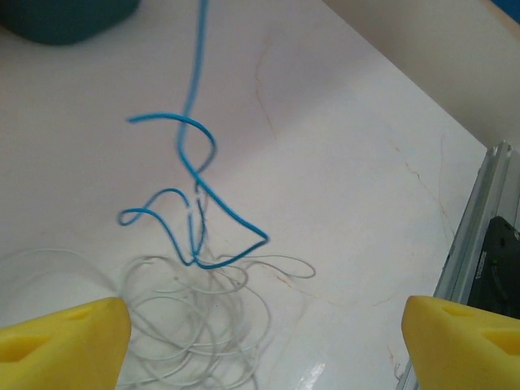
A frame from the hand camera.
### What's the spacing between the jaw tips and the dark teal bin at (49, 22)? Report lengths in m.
0.283 metres

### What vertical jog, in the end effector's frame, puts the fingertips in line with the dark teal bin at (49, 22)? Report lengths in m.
up 0.086 metres

